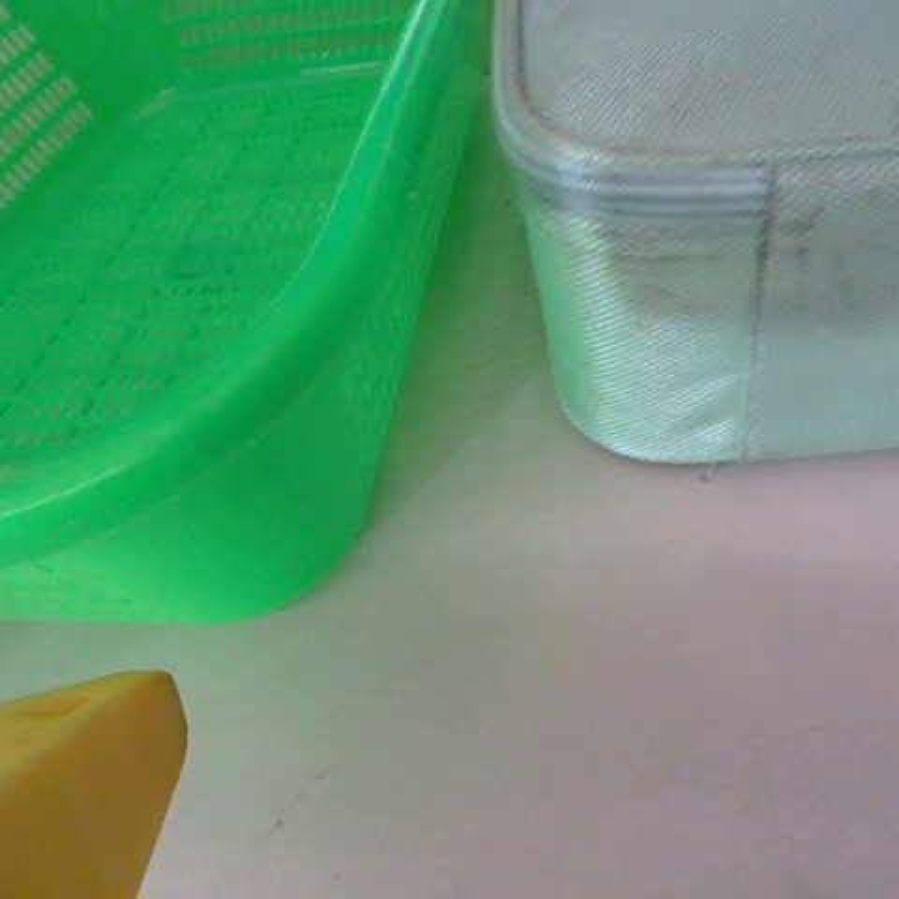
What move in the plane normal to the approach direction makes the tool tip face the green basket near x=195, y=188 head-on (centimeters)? Left: 15.8 cm, up: 2.9 cm.
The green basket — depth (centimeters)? 33.1 cm.
